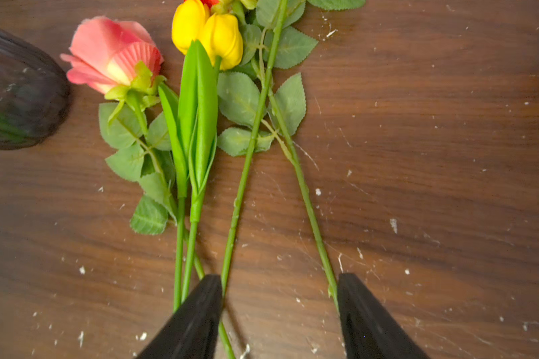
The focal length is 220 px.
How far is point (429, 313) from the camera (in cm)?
15.0
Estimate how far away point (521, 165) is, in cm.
16.1
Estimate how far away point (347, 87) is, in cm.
19.8
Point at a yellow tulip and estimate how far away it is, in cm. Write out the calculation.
Location: (191, 13)
Endpoints: (173, 17), (201, 31)
Size in pixels = sqrt((201 - 173)^2 + (31 - 17)^2) = 31 px
True size ≈ 2.8 cm
Distance = focal length * true size / size in pixels = 220 * 2.8 / 31 = 19.9 cm
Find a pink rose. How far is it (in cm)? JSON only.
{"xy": [111, 45], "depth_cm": 18.3}
